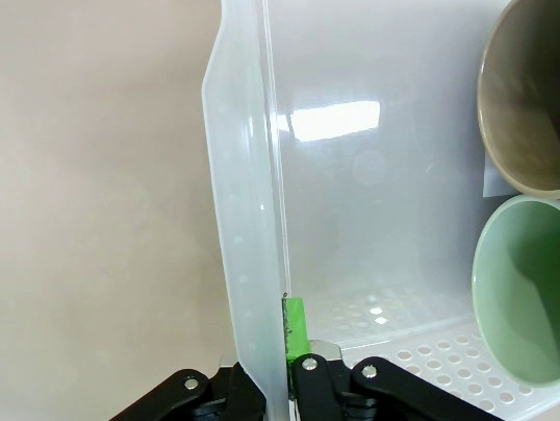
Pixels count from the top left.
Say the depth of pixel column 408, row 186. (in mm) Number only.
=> 183
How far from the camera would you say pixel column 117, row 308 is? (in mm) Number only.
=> 204
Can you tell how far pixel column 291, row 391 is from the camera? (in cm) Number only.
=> 10
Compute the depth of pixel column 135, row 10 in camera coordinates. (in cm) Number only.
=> 15
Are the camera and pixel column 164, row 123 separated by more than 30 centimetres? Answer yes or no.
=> no
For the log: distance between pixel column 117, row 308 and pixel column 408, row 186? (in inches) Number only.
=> 7
